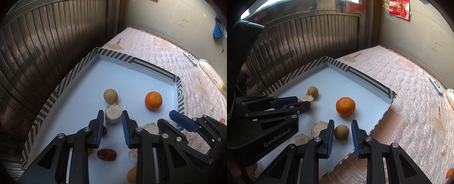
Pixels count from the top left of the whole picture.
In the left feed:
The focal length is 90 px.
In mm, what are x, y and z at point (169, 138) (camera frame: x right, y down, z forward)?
(54, 43, 60)

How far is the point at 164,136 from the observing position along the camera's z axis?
64 millimetres

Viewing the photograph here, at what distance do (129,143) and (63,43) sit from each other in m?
0.325

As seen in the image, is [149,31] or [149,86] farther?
[149,31]

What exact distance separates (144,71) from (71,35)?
0.280 meters

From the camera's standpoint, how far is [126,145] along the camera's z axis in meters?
0.119

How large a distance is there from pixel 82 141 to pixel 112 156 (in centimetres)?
6.2

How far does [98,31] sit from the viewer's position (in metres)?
0.396

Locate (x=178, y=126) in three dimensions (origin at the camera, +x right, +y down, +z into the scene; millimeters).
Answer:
(118, 62, 114)

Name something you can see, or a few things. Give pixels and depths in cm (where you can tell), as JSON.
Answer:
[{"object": "beige rough chunk", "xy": [113, 113], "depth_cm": 12.9}, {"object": "tan round fruit", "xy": [111, 96], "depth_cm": 14.3}, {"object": "small orange fruit", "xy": [131, 175]}, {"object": "white tray", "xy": [128, 73], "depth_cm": 20.0}]

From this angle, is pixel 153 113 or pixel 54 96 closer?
pixel 54 96

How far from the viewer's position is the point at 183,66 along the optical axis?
26.1cm

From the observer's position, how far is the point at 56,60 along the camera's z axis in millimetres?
233

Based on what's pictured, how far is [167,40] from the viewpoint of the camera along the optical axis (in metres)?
0.403

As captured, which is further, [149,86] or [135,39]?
[135,39]

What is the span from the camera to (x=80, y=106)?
0.150 meters

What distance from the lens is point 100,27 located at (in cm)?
39.2

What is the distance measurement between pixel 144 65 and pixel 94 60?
0.126 meters
